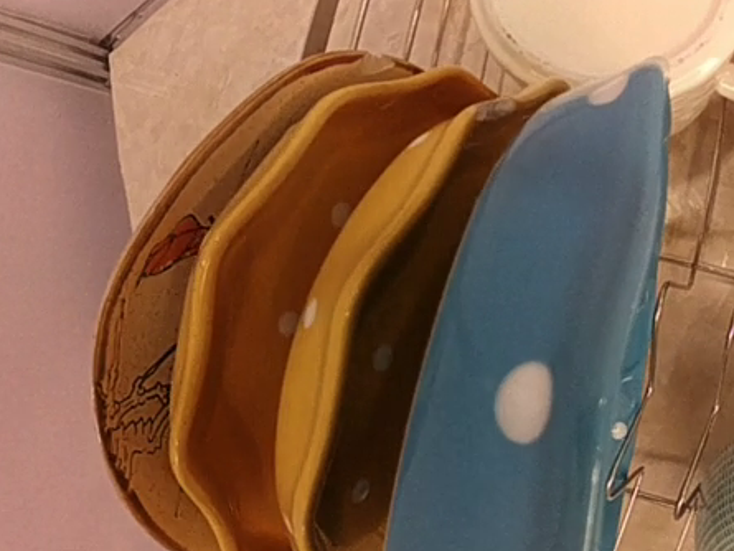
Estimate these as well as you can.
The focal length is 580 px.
<question>Does point [345, 279] fall at a range of less than 150 millimetres from the camera?
1. Yes
2. No</question>
<answer>1</answer>
<question>Is point [563, 268] nearer the camera than point [188, 202], or is it the reverse?
1. point [563, 268]
2. point [188, 202]</question>
<answer>1</answer>
<question>What's the additional depth of point [22, 94] compared with point [403, 236]?
1. 323 millimetres
2. 586 millimetres</question>
<answer>1</answer>
<question>Compare the depth of point [136, 301] and point [81, 14]. Which is farther?
1. point [81, 14]
2. point [136, 301]</question>
<answer>1</answer>
<question>How far would I have to move to get from point [136, 301] to point [345, 279] in a straight line?
1. 61 millimetres
2. 107 millimetres
3. 35 millimetres
4. 20 millimetres</question>
<answer>1</answer>
<question>What's the length of the vector from point [22, 94] to point [563, 268]?
1. 528 millimetres
2. 192 millimetres
3. 876 millimetres
4. 318 millimetres</question>
<answer>1</answer>
